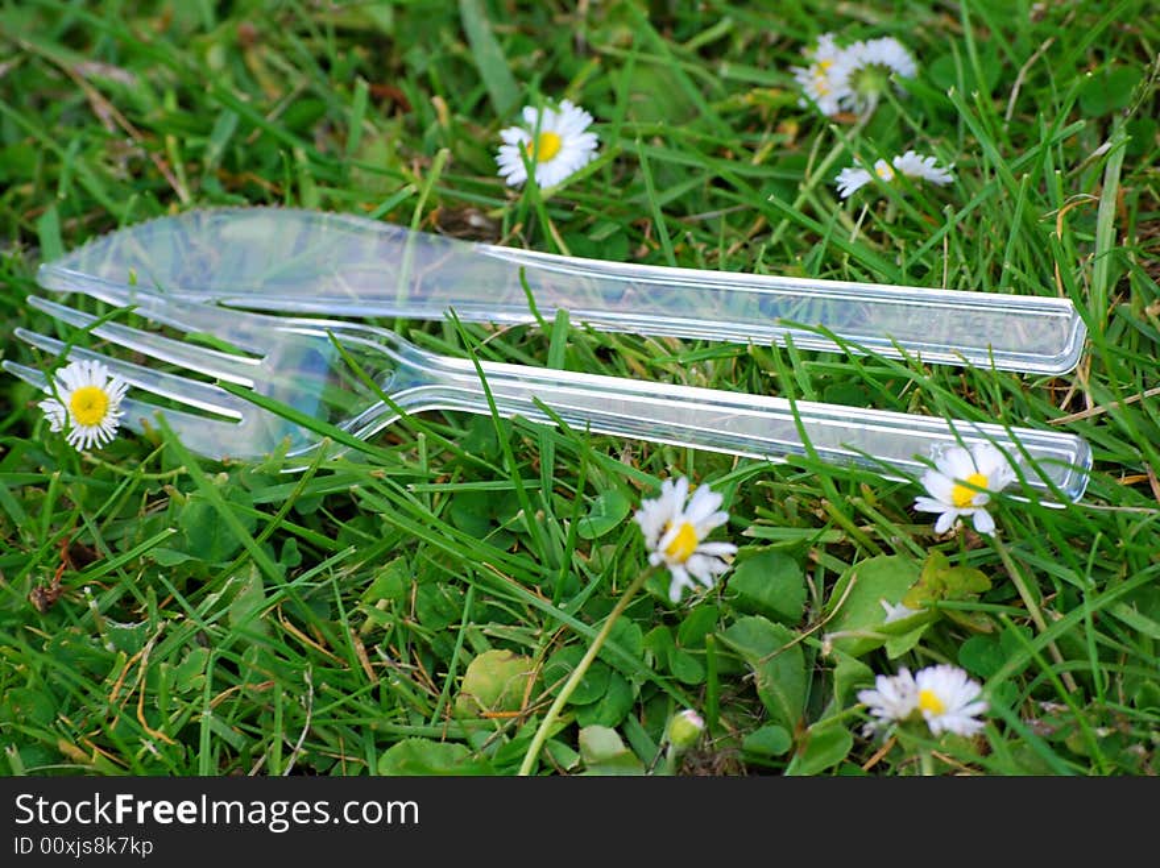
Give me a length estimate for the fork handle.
107 millimetres
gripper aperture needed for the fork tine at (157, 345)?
3 millimetres
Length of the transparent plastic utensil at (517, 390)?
179 millimetres
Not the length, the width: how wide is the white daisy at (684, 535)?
16 millimetres
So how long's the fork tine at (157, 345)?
41 millimetres
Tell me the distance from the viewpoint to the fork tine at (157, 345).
307 millimetres
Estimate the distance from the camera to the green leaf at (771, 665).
264 millimetres
